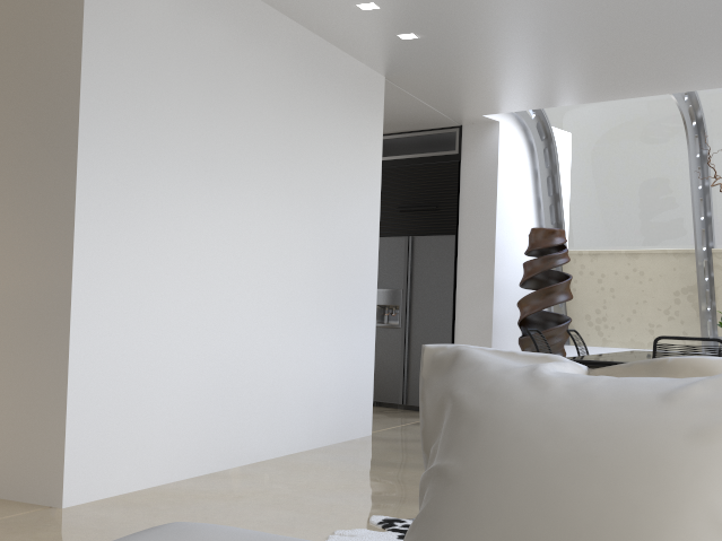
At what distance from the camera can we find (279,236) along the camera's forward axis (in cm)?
655

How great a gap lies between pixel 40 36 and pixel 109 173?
2.40 ft

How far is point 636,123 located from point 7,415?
7.16 meters

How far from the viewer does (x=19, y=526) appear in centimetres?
414

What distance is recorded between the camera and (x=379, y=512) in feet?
16.1

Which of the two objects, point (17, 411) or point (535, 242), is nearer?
point (17, 411)

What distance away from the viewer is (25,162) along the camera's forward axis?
476 cm

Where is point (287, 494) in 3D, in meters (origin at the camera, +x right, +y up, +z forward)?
(-0.39, -1.18, 5.25)

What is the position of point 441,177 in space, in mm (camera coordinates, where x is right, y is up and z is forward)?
(806, 938, 10293)

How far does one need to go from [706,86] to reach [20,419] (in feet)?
20.0

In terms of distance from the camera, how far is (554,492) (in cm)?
105

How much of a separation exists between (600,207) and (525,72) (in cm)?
288

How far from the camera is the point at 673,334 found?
10233 mm

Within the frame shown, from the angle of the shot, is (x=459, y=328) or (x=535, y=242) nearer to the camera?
(x=535, y=242)

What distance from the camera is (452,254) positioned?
1014cm

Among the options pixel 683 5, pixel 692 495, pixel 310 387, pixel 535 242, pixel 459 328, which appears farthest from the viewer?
pixel 459 328

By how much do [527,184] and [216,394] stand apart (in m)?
5.44

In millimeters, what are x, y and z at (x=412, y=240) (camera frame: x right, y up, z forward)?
(531, 313, 10443)

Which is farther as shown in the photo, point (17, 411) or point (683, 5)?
point (683, 5)

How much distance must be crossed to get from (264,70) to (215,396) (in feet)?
6.84

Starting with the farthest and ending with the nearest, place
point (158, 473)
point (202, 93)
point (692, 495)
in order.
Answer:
point (202, 93), point (158, 473), point (692, 495)

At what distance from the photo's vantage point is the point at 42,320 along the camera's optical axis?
4.67m

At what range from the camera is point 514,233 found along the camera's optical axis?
33.4 feet
